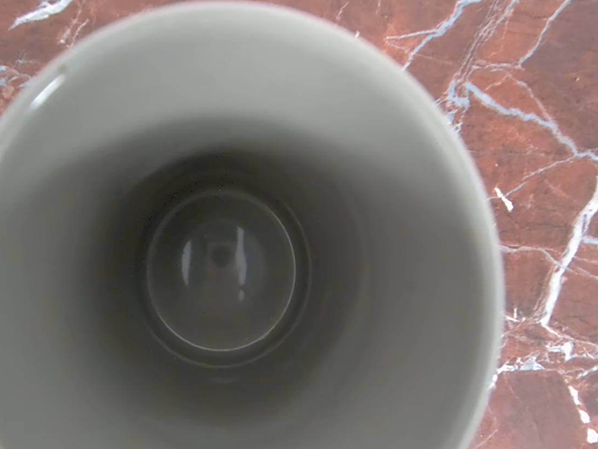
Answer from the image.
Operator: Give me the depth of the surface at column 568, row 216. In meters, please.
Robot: Roughly 0.199 m from the viewpoint.
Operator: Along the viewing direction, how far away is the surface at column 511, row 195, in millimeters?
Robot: About 193 mm from the camera.
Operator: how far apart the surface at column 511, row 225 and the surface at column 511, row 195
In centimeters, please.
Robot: I'd say 1.3 cm.
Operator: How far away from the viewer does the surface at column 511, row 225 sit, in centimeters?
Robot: Roughly 19.3 cm.
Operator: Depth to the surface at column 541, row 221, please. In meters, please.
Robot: 0.196 m.
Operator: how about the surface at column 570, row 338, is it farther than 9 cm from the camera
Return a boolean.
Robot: true
